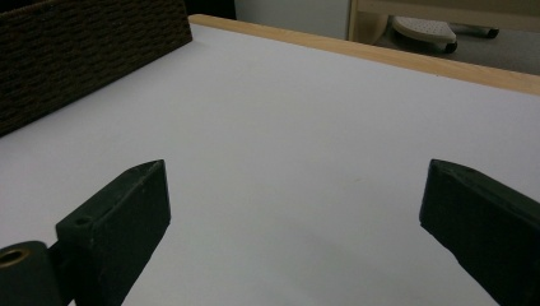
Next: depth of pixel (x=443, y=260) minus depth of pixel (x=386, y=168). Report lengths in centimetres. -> -6.5
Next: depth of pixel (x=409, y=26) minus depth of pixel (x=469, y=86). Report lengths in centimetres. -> 126.4
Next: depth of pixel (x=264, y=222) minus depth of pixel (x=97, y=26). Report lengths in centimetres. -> -16.1
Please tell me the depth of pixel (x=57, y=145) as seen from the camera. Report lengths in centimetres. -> 33.2
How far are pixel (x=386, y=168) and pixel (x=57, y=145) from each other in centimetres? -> 37.3
